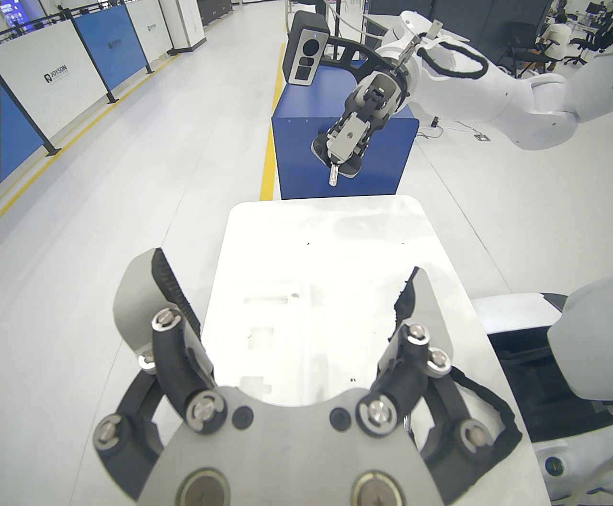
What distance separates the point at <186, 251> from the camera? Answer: 1440 millimeters.
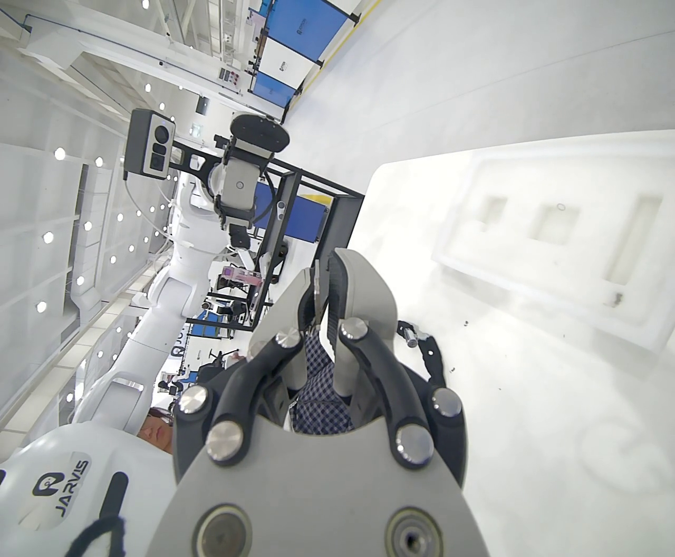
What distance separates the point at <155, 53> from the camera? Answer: 3269 millimeters.
